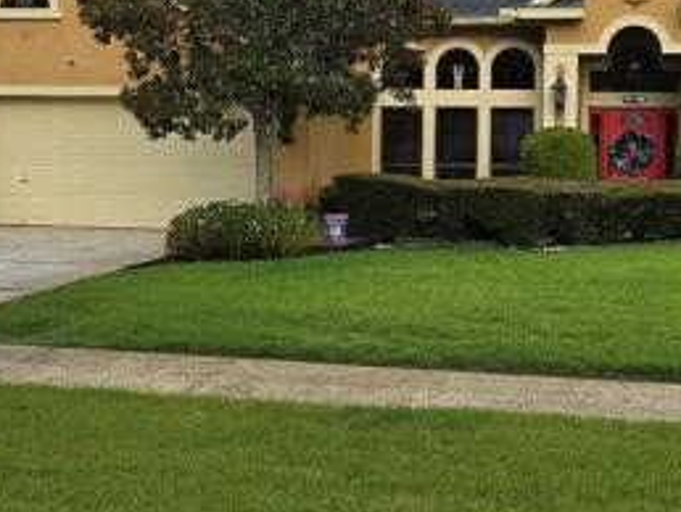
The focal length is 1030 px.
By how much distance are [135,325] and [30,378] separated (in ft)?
5.15

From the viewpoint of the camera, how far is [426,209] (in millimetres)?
15641

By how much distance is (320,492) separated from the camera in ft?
15.8

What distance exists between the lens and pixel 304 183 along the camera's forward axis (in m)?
19.1

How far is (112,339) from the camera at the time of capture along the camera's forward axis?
27.9 ft

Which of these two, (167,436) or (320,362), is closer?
(167,436)

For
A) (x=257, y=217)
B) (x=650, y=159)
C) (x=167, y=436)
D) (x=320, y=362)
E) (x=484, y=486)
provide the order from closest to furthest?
(x=484, y=486), (x=167, y=436), (x=320, y=362), (x=257, y=217), (x=650, y=159)

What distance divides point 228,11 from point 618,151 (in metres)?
9.27

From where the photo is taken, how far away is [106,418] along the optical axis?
6219mm

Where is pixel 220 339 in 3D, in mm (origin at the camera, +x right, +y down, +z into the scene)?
(-924, 642, 8315)

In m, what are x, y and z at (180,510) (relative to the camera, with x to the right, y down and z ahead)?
(-0.68, 1.10, 4.66)

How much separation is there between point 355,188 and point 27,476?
38.1 feet

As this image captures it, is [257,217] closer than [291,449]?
No

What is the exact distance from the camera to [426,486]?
4837 millimetres

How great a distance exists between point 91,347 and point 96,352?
18 cm

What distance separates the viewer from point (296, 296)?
10.2m

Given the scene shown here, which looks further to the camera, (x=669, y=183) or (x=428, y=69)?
(x=428, y=69)

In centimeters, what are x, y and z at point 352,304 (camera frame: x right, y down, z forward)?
(12, 44, 956)

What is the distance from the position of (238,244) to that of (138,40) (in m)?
3.16

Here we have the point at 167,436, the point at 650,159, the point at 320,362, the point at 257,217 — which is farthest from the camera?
the point at 650,159

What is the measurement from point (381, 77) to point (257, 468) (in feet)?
35.6

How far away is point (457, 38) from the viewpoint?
19.6 metres

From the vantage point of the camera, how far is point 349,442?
18.4 ft
